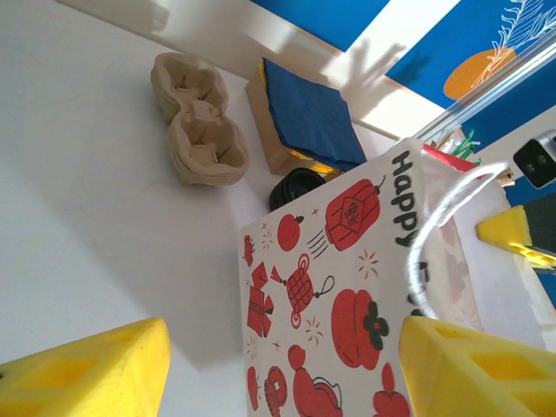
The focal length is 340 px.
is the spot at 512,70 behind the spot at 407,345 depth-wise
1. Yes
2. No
1
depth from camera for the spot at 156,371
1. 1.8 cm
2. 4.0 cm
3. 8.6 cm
3
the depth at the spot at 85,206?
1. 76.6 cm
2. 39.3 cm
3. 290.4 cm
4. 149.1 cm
2
